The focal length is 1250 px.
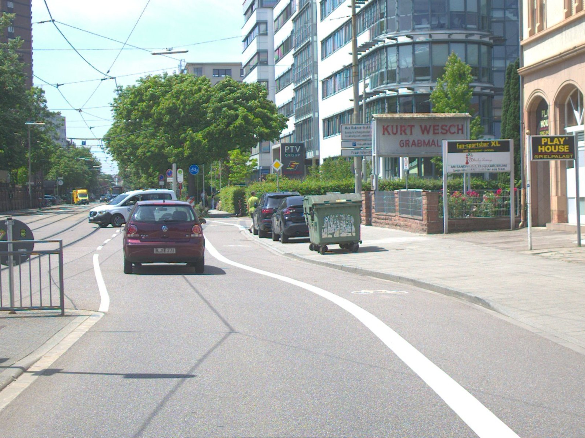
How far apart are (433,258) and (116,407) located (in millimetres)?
17703

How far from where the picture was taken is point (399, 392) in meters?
9.41

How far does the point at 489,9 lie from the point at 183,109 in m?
19.8

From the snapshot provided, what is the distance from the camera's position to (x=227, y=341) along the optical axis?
41.8 ft

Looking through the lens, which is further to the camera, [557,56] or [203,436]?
[557,56]

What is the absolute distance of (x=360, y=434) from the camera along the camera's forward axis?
7.86 metres

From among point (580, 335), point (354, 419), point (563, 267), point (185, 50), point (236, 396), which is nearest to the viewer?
point (354, 419)

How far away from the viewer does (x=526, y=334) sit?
1366cm

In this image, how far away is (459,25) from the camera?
244ft

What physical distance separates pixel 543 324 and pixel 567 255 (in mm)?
10353

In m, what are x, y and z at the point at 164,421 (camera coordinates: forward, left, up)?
(8.34, 0.85, -1.34)

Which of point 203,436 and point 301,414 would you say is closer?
point 203,436

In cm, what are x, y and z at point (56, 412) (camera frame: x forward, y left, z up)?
(858, 162, -132)

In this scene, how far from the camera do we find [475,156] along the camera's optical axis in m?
39.0

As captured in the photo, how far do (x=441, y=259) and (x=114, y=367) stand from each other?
15.8 meters

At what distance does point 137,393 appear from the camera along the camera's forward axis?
936 centimetres

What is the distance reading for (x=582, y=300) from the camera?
16626 mm

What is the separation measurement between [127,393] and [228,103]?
69304 mm

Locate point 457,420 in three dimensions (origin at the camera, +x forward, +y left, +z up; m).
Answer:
(8.39, -1.10, -1.34)

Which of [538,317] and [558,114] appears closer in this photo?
[538,317]

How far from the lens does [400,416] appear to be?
27.8ft

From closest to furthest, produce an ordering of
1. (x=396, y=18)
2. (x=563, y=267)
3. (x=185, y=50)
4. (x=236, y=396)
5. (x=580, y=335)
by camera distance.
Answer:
(x=236, y=396)
(x=580, y=335)
(x=563, y=267)
(x=185, y=50)
(x=396, y=18)

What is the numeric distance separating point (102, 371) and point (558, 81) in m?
28.1
